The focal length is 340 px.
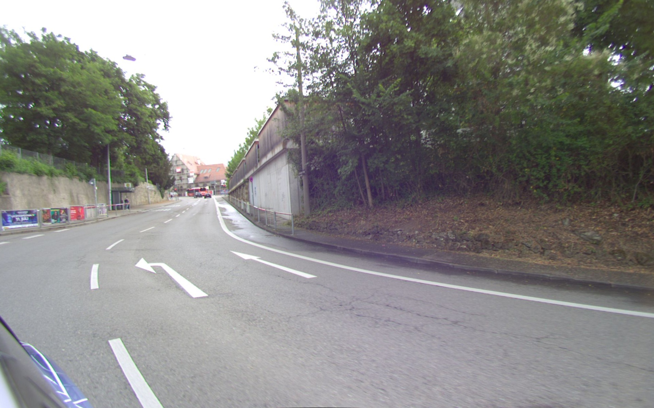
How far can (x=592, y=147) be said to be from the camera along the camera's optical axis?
916 centimetres

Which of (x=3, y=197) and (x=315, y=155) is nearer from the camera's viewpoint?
(x=315, y=155)

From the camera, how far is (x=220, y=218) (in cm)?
2994

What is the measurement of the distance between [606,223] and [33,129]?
39633 millimetres

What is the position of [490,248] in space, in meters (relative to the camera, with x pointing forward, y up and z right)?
(9.21, -1.19, 4.57)

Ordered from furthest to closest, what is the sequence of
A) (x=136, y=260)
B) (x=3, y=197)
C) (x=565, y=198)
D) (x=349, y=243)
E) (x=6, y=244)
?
(x=3, y=197) → (x=6, y=244) → (x=349, y=243) → (x=136, y=260) → (x=565, y=198)

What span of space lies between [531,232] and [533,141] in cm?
268

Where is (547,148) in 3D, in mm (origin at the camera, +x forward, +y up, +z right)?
(9472, 1476, 6301)

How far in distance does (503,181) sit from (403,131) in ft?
11.4

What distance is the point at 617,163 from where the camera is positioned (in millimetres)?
8704

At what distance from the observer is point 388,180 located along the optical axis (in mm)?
13532

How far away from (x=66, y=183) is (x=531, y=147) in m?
35.4

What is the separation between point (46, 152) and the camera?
1240 inches

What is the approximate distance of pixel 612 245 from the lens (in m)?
7.87

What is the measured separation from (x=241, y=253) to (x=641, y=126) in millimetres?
11469

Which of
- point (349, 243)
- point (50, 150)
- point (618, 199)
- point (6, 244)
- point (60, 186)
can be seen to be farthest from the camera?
point (50, 150)

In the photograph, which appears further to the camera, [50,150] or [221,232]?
[50,150]

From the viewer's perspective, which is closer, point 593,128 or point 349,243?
point 593,128

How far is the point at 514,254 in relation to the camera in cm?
890

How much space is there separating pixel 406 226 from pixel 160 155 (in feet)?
161

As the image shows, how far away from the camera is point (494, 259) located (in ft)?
29.1

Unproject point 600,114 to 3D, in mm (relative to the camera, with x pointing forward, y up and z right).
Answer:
(9183, 2325, 7521)

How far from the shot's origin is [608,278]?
688 centimetres
